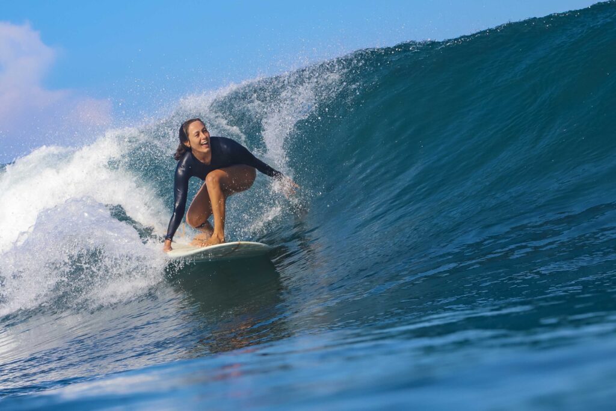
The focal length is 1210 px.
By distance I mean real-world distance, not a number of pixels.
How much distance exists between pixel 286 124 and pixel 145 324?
1325 centimetres

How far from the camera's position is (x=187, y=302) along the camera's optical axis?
400 inches

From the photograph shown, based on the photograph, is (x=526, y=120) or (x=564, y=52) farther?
(x=564, y=52)

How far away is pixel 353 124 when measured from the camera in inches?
782

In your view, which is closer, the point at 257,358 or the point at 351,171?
the point at 257,358

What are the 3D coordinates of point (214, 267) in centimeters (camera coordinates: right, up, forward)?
(-94, -62, 1211)

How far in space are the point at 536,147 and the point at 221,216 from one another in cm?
334

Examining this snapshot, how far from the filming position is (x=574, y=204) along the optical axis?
29.6 ft

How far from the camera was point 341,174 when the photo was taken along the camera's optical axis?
17156 millimetres

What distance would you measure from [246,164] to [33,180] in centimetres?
1350

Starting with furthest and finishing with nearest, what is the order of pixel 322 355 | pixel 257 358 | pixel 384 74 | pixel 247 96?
pixel 247 96, pixel 384 74, pixel 257 358, pixel 322 355

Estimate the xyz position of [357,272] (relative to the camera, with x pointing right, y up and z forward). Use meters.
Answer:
(0.37, -0.50, 9.04)

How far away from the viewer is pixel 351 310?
21.6 feet

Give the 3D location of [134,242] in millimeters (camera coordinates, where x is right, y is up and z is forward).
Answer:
(-1932, -408, 13453)

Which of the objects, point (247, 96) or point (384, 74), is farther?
point (247, 96)

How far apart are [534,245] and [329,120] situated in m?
13.6

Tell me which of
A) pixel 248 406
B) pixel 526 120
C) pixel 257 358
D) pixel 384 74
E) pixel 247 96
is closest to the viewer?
pixel 248 406

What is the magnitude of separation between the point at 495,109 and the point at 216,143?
4636mm

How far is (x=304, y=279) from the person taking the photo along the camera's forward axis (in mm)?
9664

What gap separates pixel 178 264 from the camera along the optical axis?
41.0 ft

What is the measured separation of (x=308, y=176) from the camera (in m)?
18.2

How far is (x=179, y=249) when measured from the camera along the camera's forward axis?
1242 centimetres

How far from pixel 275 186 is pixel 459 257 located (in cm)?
844
